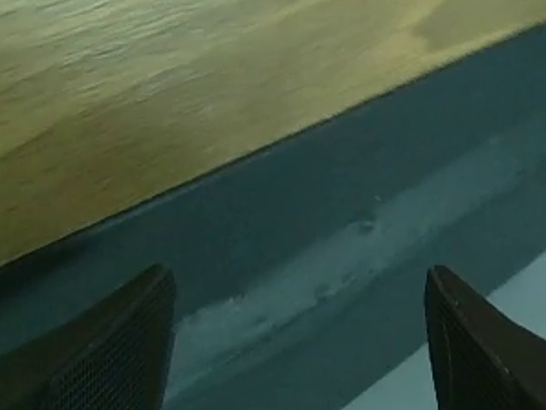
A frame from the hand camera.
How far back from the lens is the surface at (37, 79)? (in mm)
roughly 131 millimetres

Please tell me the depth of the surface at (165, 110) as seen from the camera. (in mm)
roughly 152 millimetres

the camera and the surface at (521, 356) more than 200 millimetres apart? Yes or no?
no

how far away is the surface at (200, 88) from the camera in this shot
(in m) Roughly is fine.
roughly 0.16 metres

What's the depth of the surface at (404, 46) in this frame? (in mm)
roughly 192 millimetres

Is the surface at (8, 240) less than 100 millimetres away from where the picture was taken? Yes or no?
no

